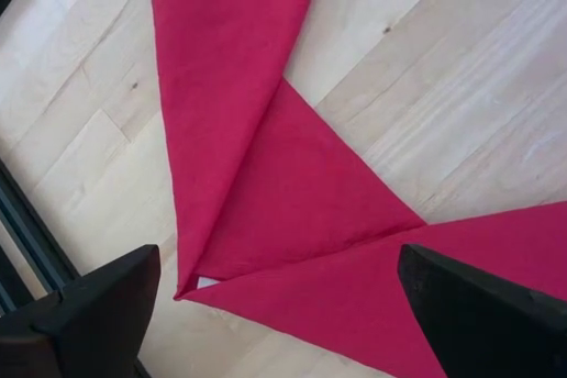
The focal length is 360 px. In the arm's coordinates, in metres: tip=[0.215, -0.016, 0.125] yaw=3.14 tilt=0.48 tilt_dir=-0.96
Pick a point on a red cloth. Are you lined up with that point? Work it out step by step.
Red cloth: pixel (295, 224)
Where the gripper would land: (324, 237)
Error right in the image ≈ -0.020 m
Error up in the image ≈ 0.008 m
Image right, in the arm's axes = (cos(yaw), sin(yaw)) = (cos(3.14), sin(3.14)) = (-1.000, 0.002)
Image up, in the arm's axes = (-sin(yaw), cos(yaw)) = (-0.002, -1.000)
Move = error right × image right + error up × image up = -0.020 × (-1.000, 0.002) + 0.008 × (-0.002, -1.000) = (0.020, -0.008) m
Goal = tip + move = (0.215, -0.016) + (0.020, -0.008) = (0.235, -0.024) m
Length of the move = √(0.020² + (-0.008)²) = 0.022 m
Lined up (within 0.02 m)? 0.022 ≥ 0.02, so no
